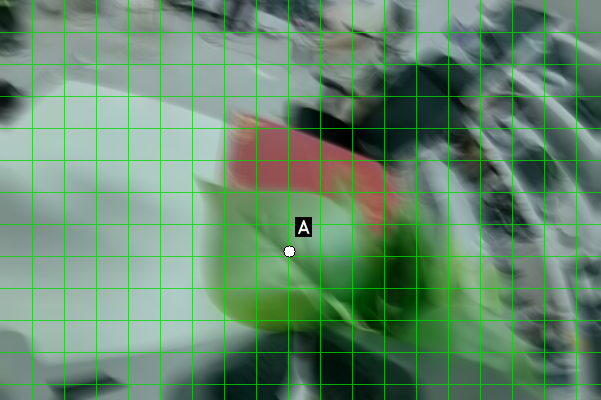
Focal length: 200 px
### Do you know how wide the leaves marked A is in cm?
7.8

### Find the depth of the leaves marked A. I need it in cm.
9.3

